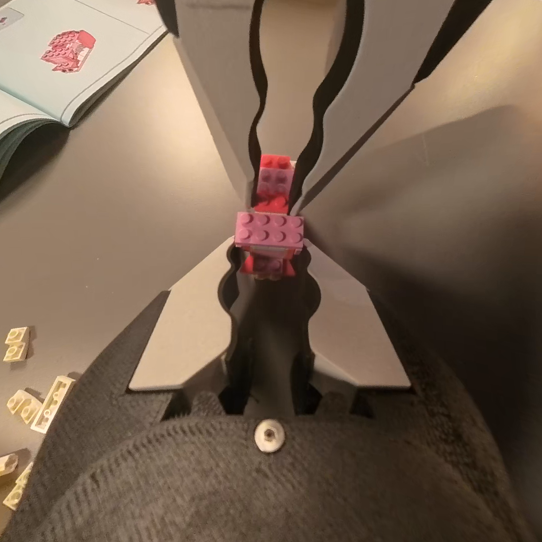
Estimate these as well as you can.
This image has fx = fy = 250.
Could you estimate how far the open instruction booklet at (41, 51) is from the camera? 18.6 cm
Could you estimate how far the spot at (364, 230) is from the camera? 15.8 cm
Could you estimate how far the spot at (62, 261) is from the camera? 14.8 cm
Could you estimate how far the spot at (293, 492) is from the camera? 4.4 cm
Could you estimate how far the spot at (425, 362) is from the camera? 6.9 cm
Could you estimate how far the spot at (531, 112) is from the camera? 18.6 cm
